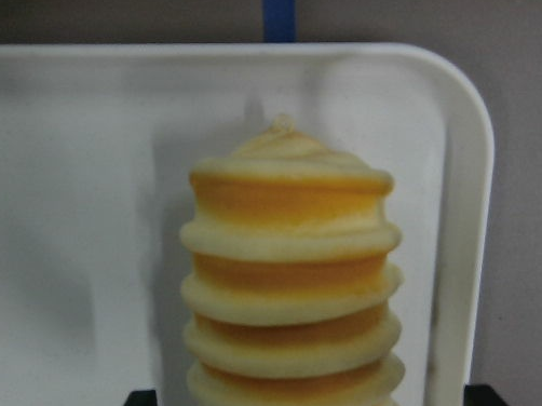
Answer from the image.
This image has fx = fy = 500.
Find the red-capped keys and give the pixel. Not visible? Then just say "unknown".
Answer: unknown
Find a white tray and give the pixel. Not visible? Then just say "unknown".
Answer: (29, 229)
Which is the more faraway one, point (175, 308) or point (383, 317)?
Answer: Point (175, 308).
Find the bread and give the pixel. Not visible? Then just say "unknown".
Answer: (289, 305)
